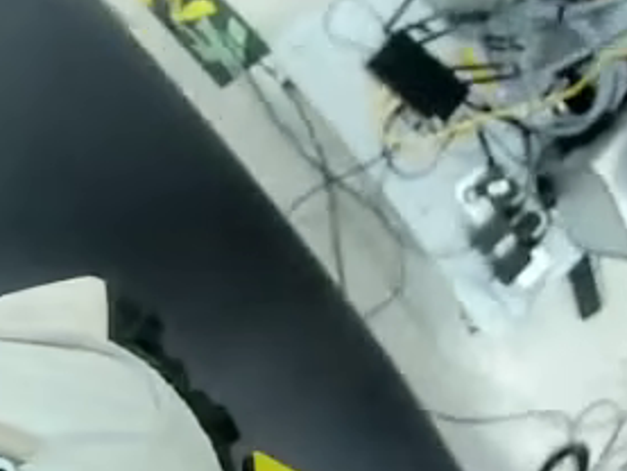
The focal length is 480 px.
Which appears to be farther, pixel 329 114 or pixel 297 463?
pixel 329 114

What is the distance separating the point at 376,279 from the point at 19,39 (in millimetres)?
888

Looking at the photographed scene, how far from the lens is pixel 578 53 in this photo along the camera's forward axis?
0.790 metres

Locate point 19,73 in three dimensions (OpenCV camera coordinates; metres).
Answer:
(-0.186, -0.112, 0.258)

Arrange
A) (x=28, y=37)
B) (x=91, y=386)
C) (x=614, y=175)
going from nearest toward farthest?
1. (x=91, y=386)
2. (x=28, y=37)
3. (x=614, y=175)

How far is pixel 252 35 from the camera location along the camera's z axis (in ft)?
3.299

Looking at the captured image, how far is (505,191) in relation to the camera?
0.872 metres

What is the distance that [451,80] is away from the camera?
0.926 meters

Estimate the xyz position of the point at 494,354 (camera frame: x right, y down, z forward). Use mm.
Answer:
(454, 278, 1095)

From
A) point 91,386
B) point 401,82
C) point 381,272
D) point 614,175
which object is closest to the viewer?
point 91,386

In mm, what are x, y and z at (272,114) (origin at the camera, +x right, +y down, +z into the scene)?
(-82, -264, 1016)

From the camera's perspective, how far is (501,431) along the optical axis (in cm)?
111.3

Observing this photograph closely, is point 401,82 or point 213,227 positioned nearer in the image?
point 213,227

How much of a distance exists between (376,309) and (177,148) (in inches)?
33.13

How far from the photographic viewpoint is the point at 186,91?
997mm

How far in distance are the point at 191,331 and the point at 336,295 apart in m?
0.090

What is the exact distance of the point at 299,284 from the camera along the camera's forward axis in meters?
0.282

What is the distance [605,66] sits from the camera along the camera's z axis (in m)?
0.759

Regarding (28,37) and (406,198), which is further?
(406,198)

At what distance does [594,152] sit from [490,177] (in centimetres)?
22.9

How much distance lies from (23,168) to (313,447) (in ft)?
0.854

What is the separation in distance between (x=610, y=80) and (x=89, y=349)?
1002mm

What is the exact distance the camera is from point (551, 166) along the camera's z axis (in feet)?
3.037
